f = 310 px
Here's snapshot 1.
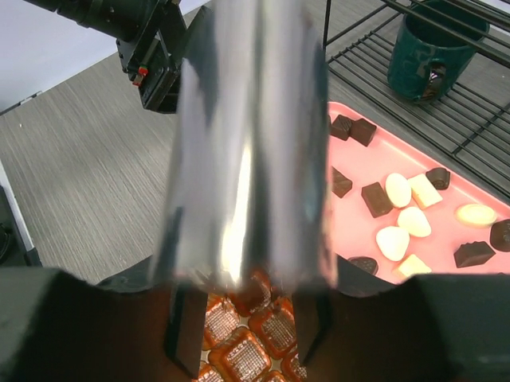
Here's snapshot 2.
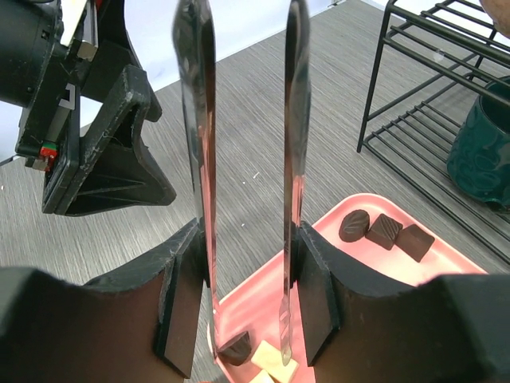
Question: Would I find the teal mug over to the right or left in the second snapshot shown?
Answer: right

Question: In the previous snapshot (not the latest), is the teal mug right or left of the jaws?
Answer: right

